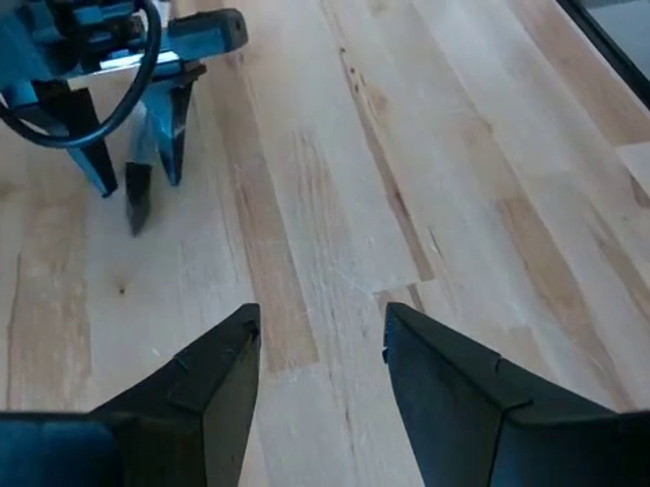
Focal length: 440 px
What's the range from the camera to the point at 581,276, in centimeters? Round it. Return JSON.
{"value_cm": 30}
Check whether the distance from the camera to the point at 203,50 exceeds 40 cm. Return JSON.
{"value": false}
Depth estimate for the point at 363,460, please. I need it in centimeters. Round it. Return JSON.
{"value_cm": 23}
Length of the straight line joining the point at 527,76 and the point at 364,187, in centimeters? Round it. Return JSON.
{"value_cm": 19}
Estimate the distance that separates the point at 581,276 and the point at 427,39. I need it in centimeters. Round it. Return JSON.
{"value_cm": 24}
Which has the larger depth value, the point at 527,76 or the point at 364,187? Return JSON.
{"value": "point at 527,76"}
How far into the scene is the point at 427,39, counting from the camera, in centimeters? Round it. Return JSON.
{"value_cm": 40}
